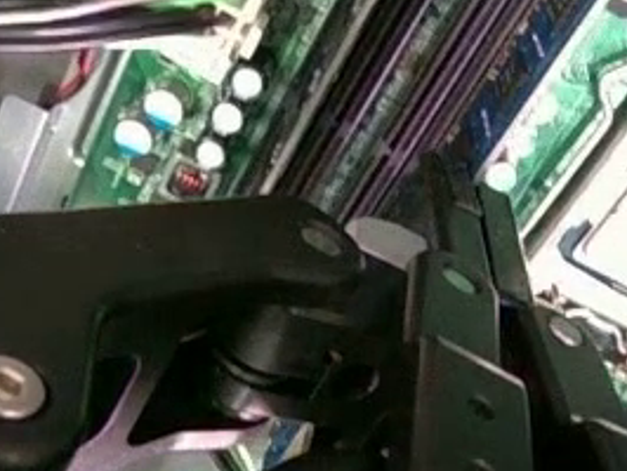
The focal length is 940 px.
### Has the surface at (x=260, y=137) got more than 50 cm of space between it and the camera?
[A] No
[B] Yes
A

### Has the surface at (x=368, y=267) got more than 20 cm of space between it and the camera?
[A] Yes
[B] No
B

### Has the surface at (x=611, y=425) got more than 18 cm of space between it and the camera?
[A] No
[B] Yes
A

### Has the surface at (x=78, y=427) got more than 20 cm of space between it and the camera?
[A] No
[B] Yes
A

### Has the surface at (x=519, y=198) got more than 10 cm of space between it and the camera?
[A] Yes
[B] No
A

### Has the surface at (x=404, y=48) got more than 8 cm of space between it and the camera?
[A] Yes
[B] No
A

